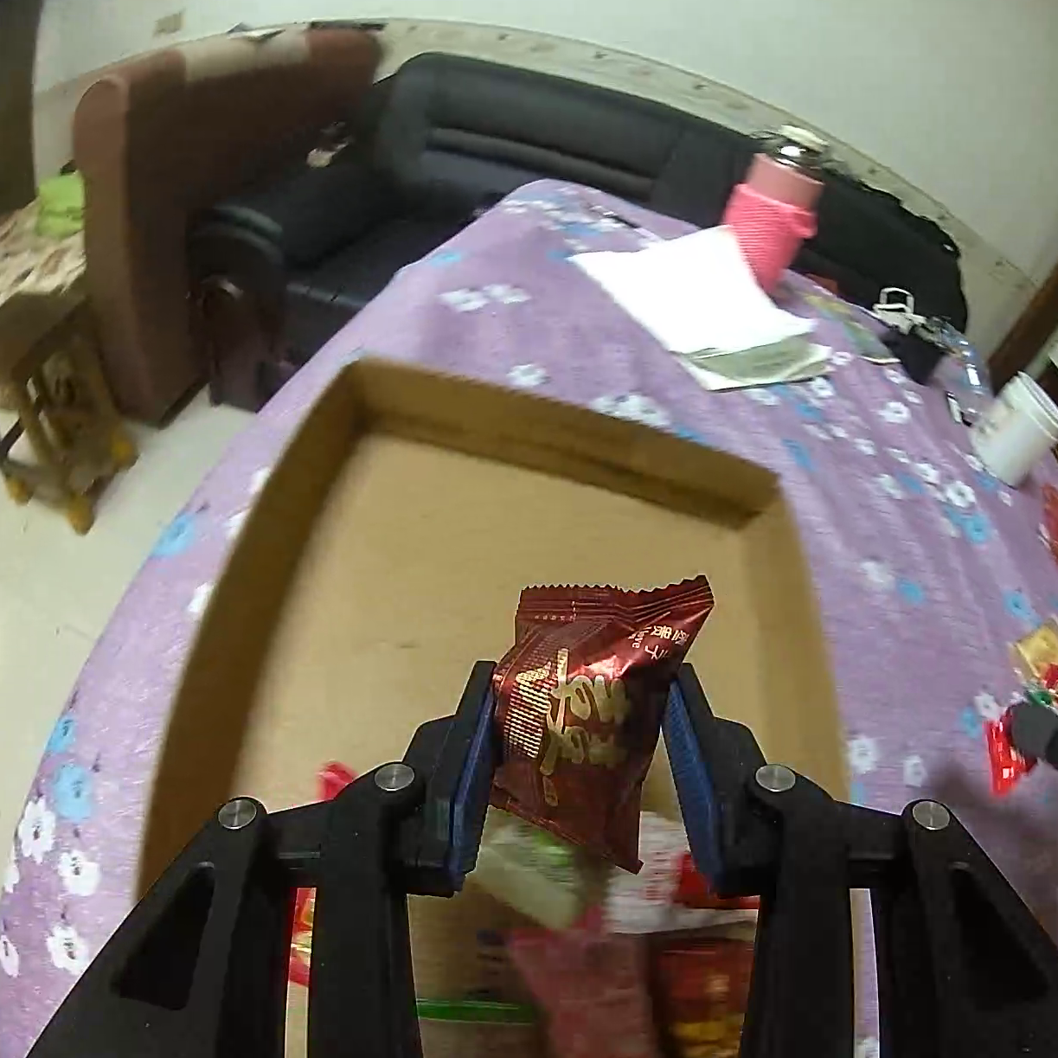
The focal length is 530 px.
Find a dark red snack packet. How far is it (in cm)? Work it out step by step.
Location: (585, 676)
Endpoints: (493, 676), (660, 722)
Apparent size = sqrt((660 - 493)^2 + (722 - 676)^2) = 173 px
Physical size: about 3.5 cm
Depth = focal length * physical size / apparent size = 530 * 3.5 / 173 = 10.7 cm
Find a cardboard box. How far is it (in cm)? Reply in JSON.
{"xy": [421, 496], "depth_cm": 21.1}
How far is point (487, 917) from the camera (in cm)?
12.9
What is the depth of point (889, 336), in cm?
52.3
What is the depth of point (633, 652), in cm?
10.1
